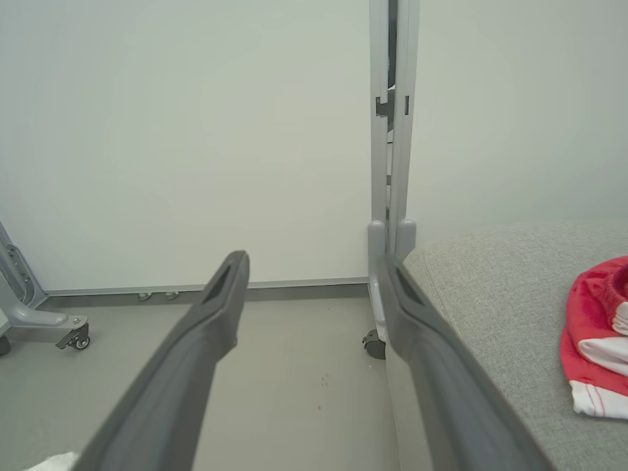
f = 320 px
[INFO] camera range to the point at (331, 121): 64.8 centimetres.
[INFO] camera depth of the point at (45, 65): 60.2 centimetres.
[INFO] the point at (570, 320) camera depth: 26.3 centimetres.
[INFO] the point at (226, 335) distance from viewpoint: 8.3 centimetres.
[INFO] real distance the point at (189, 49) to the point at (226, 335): 66.7 centimetres.
